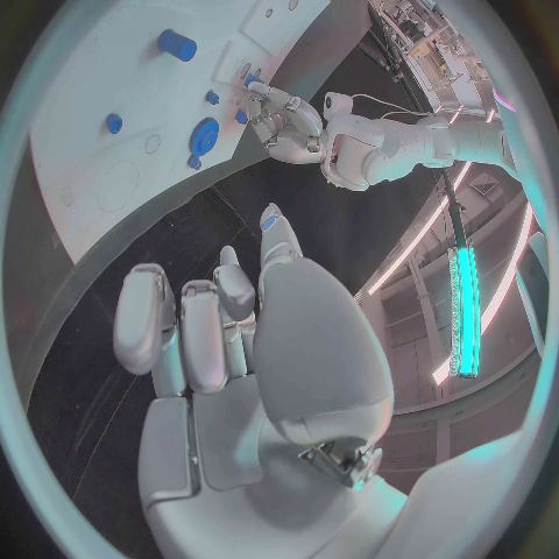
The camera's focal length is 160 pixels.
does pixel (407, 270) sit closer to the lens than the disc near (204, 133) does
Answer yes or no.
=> no
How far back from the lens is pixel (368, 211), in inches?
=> It's 38.4 inches away.
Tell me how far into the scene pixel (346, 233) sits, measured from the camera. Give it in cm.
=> It's roughly 107.0 centimetres from the lens.
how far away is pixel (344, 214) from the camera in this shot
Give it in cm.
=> Roughly 101.0 centimetres from the viewpoint.
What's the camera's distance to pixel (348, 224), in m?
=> 1.037 metres or so.
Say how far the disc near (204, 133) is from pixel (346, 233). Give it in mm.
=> Roughly 1088 millimetres.
